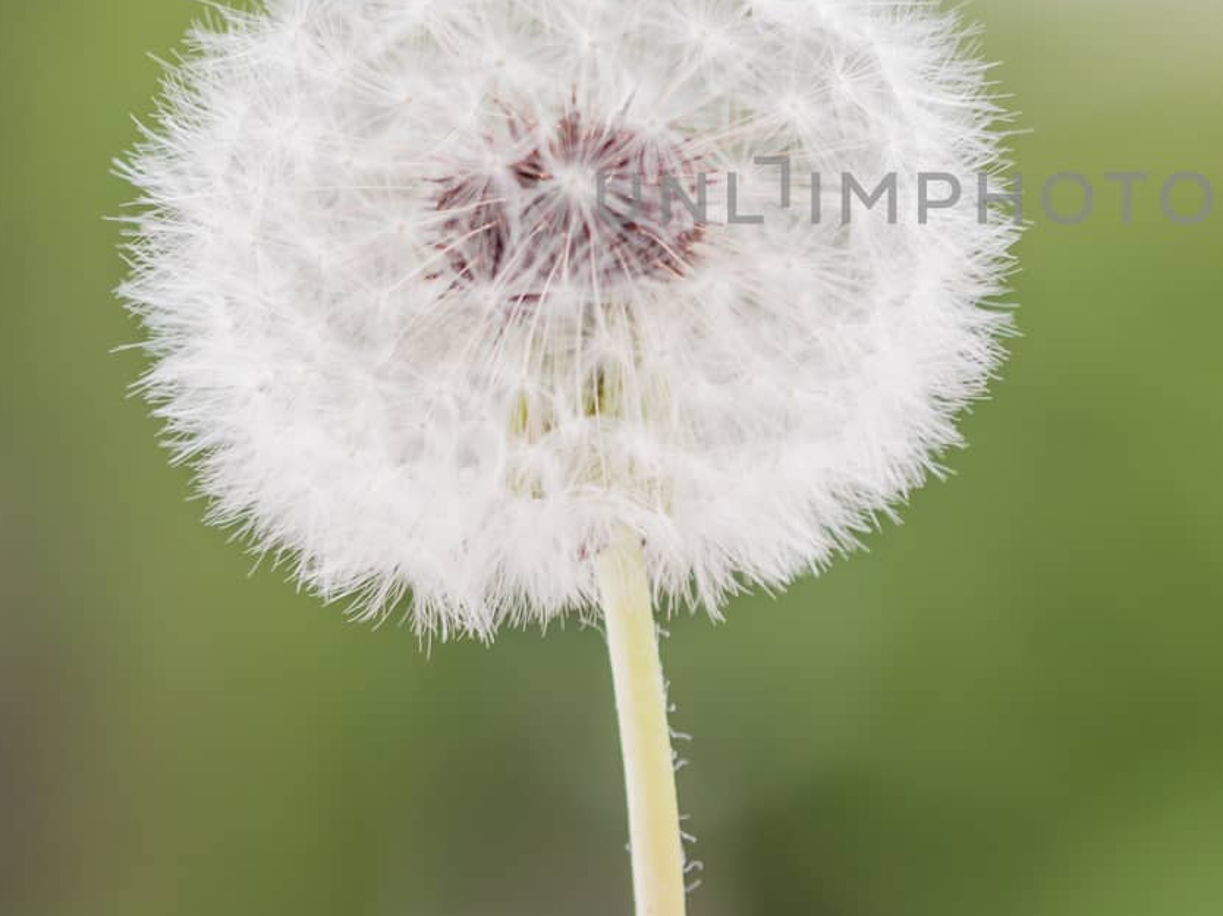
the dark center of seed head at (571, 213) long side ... 1.4 cm.
